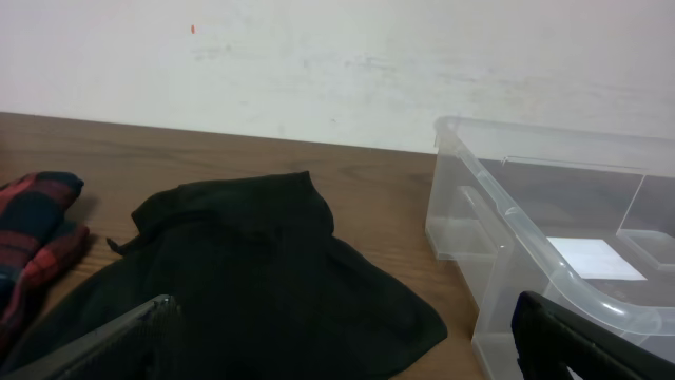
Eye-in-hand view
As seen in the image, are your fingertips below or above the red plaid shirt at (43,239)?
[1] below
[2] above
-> 1
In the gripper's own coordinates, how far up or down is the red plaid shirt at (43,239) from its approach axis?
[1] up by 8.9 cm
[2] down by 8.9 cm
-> 2
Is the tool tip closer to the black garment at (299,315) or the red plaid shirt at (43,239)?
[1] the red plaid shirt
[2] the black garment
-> 2
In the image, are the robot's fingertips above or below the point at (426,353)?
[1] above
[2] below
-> 1
